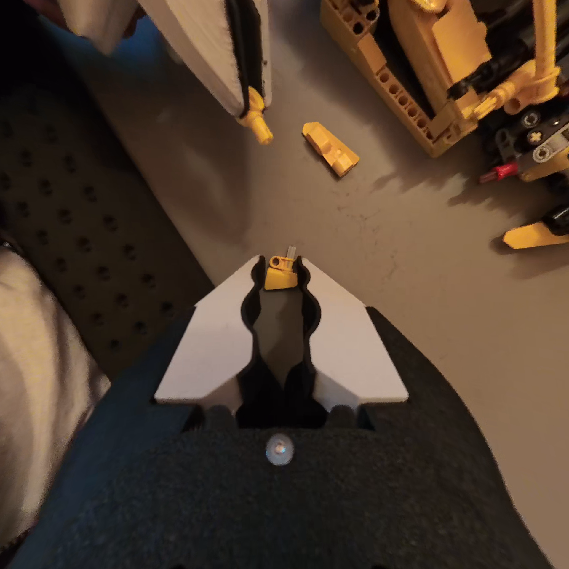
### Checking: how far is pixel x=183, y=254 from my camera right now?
Looking through the camera, pixel x=183, y=254 is about 16 cm away.

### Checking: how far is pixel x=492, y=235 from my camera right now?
Looking through the camera, pixel x=492, y=235 is about 14 cm away.

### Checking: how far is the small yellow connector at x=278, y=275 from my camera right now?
Looking through the camera, the small yellow connector at x=278, y=275 is about 15 cm away.

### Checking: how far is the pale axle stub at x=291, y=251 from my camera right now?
Looking through the camera, the pale axle stub at x=291, y=251 is about 15 cm away.

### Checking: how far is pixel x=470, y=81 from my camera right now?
Looking through the camera, pixel x=470, y=81 is about 9 cm away.

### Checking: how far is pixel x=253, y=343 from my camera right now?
Looking through the camera, pixel x=253, y=343 is about 8 cm away.

